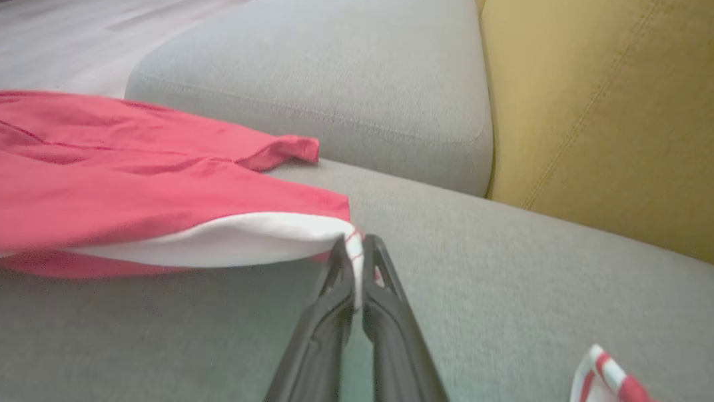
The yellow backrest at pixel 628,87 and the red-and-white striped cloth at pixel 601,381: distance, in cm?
Approx. 27 cm
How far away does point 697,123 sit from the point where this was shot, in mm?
Approx. 277 mm
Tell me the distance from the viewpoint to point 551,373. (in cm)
Approx. 16 cm
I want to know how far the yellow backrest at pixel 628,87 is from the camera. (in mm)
Approx. 288 mm
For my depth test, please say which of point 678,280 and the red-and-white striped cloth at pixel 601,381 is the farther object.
Point 678,280
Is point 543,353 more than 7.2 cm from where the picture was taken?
Yes
